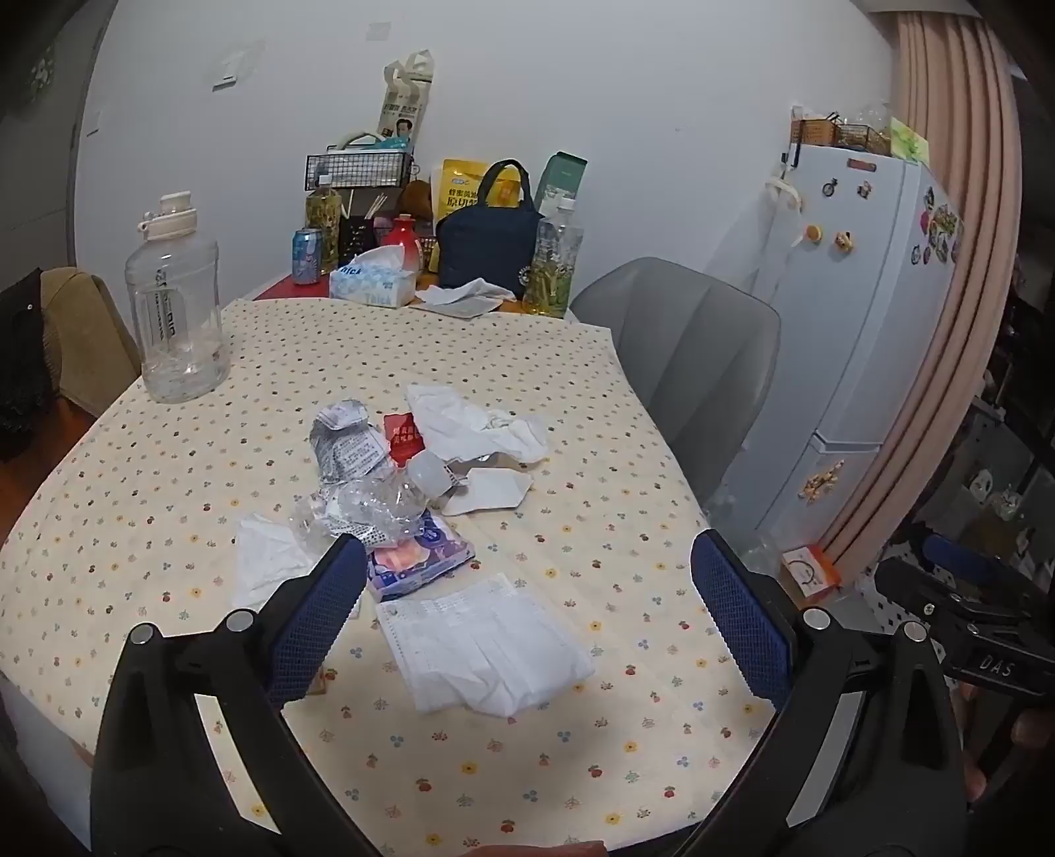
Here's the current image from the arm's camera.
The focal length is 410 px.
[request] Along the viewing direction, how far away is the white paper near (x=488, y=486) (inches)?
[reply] 12.5 in
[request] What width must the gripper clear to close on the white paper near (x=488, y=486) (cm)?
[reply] 3.3 cm
